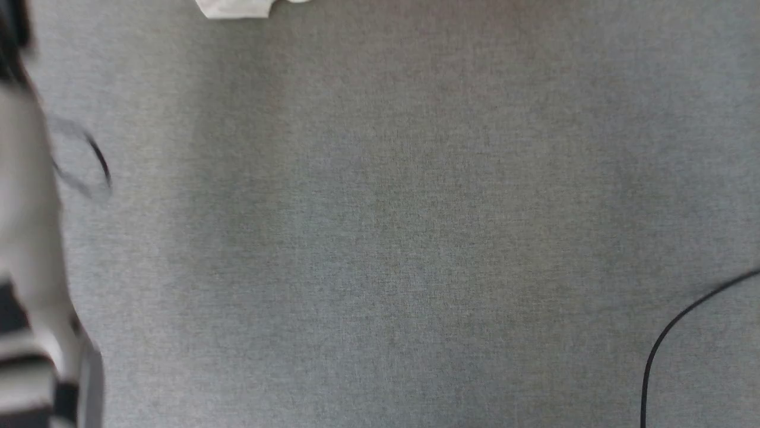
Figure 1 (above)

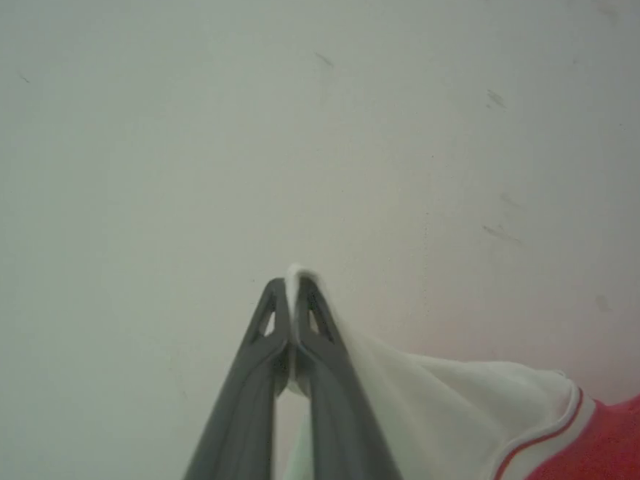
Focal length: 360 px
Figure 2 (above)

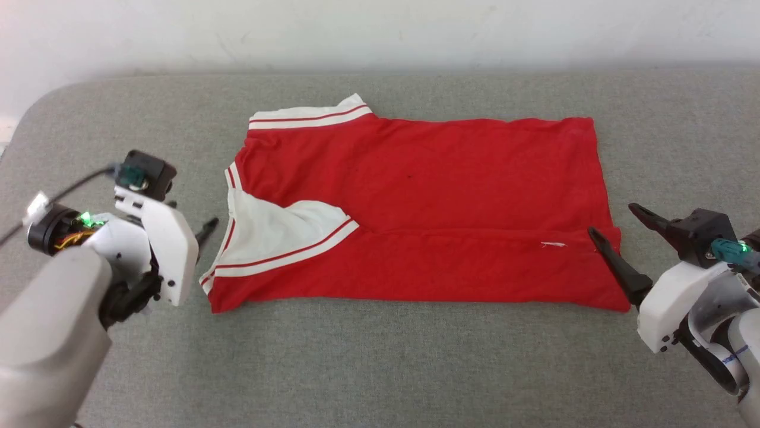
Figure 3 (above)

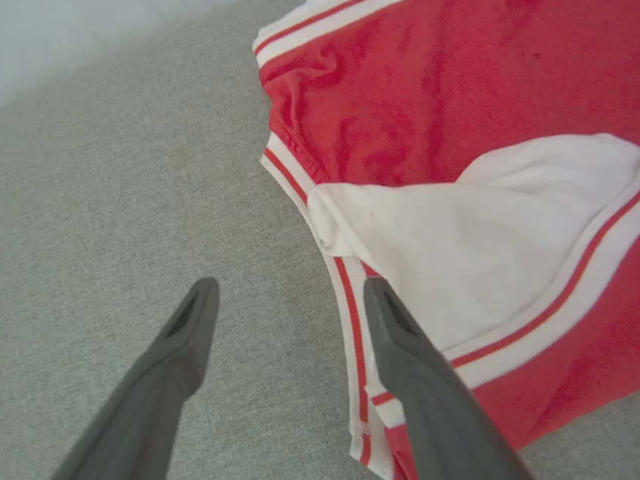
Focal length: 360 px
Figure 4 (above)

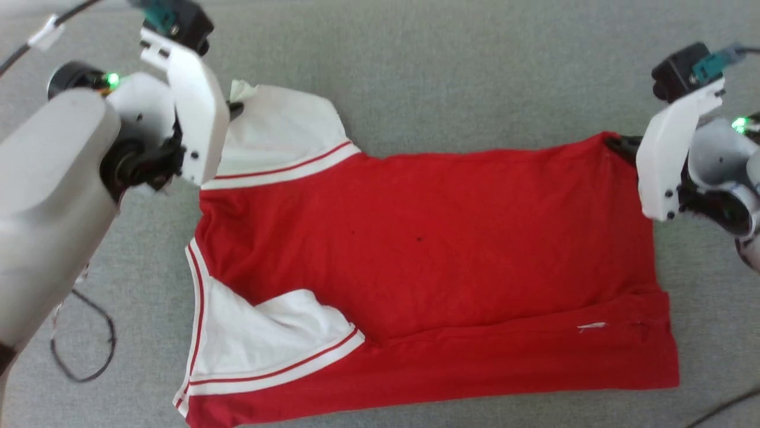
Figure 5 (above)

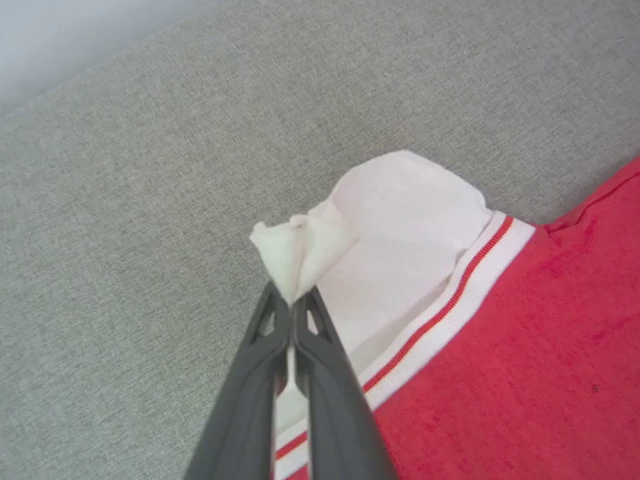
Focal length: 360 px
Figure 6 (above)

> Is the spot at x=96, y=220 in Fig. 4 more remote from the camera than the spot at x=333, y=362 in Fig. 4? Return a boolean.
true
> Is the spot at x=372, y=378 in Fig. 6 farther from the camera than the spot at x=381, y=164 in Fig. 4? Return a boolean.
false
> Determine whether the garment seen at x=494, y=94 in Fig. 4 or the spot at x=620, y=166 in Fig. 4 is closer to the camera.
the spot at x=620, y=166 in Fig. 4
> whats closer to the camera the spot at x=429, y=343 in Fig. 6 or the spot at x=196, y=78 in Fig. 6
the spot at x=429, y=343 in Fig. 6
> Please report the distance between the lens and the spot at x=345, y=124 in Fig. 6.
~18.8 cm
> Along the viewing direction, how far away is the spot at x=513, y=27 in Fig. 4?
~21.0 cm
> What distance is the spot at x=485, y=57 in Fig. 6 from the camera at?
~19.8 cm
